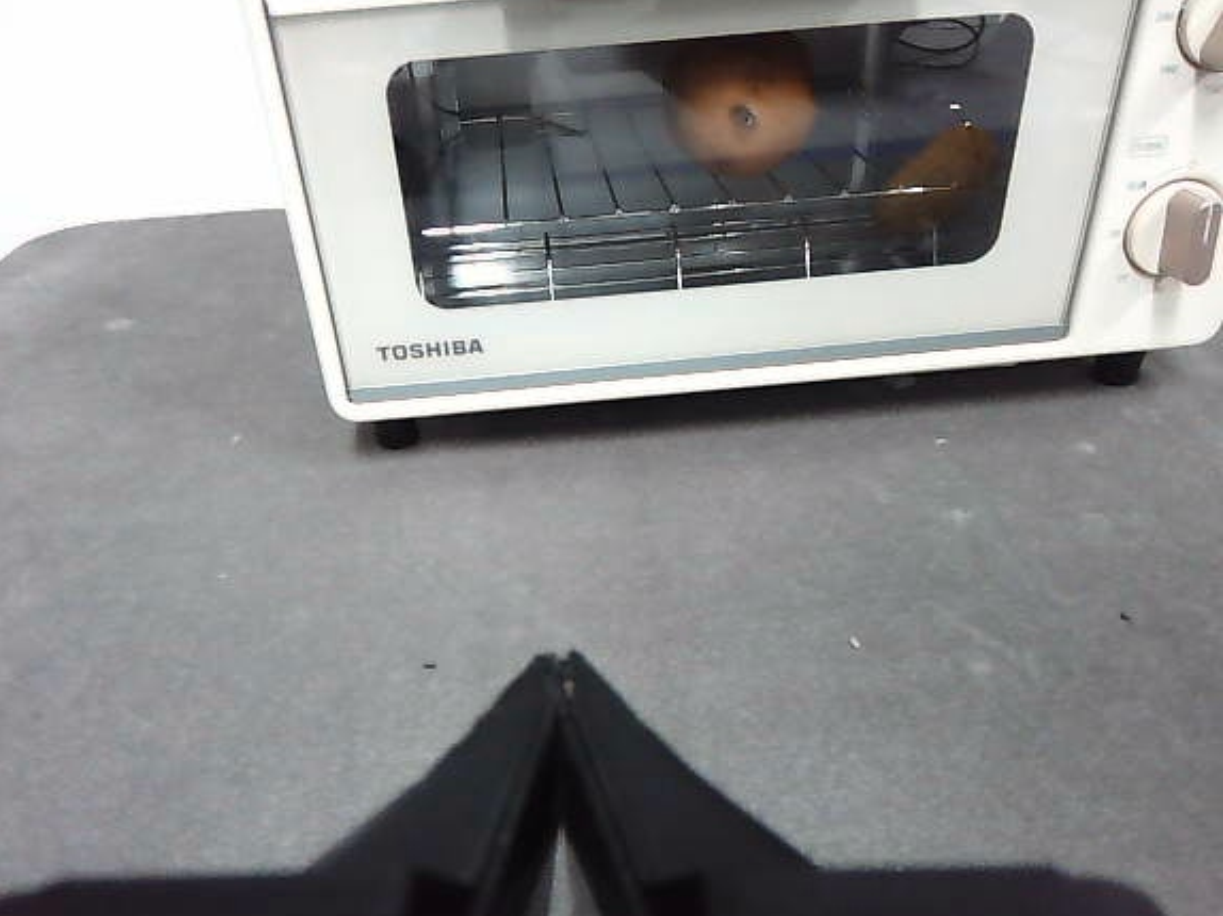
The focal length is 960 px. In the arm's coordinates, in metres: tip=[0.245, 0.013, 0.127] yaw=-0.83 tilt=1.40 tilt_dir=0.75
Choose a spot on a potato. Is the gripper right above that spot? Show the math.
Potato: at (744, 107)
Going straight down, the gripper lands: below the image
Gap right in the image ≈ 0.066 m
Gap up in the image ≈ 0.268 m
Image right, in the arm's axes = (cos(yaw), sin(yaw)) = (cos(-0.83), sin(-0.83)) = (0.675, -0.738)
Image up, in the arm's axes = (-sin(yaw), cos(yaw)) = (0.738, 0.675)
Move = gap right × image right + gap up × image up = 0.066 × (0.675, -0.738) + 0.268 × (0.738, 0.675) = (0.242, 0.132) m
Target = tip + move = (0.245, 0.013) + (0.242, 0.132) = (0.487, 0.145) m
Distance to move = √(0.242² + 0.132²) = 0.276 m
Lined up (within 0.02 m)? 0.276 ≥ 0.02, so no
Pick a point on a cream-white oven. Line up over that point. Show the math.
Cream-white oven: at (712, 346)
Going straight down, the gripper lands: below the image
Gap right in the image ≈ 0.057 m
Gap up in the image ≈ 0.270 m
Image right, in the arm's axes = (cos(yaw), sin(yaw)) = (cos(-0.83), sin(-0.83)) = (0.675, -0.738)
Image up, in the arm's axes = (-sin(yaw), cos(yaw)) = (0.738, 0.675)
Move = gap right × image right + gap up × image up = 0.057 × (0.675, -0.738) + 0.270 × (0.738, 0.675) = (0.238, 0.140) m
Target = tip + move = (0.245, 0.013) + (0.238, 0.140) = (0.483, 0.153) m
Distance to move = √(0.238² + 0.140²) = 0.276 m
Already lined up (within 0.02 m)? 0.276 ≥ 0.02, so no
